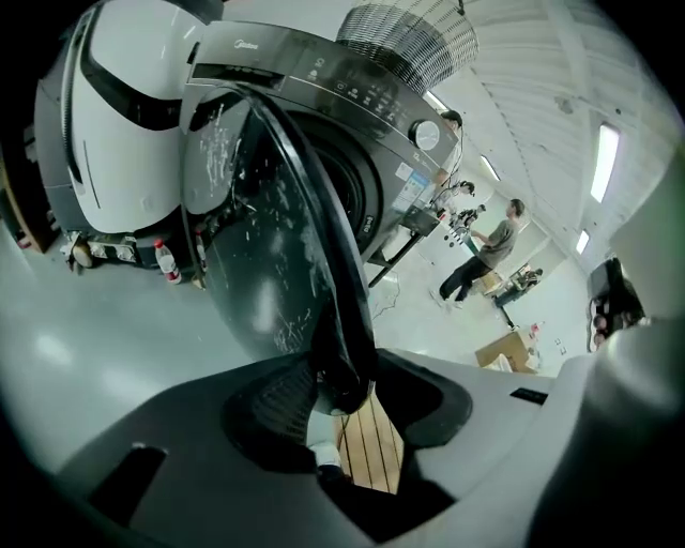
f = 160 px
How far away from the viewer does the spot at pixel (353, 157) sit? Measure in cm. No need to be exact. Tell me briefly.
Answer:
29 centimeters or so.
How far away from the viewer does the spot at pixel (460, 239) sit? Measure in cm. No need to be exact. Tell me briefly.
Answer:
Roughly 255 centimeters from the viewpoint.
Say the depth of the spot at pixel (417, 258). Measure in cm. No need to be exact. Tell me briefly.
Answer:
That's 235 centimeters.
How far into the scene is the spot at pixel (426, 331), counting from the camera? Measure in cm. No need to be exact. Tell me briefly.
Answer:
It's roughly 153 centimeters from the lens.
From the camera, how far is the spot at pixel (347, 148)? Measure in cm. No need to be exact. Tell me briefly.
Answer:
Depth: 27 centimeters.
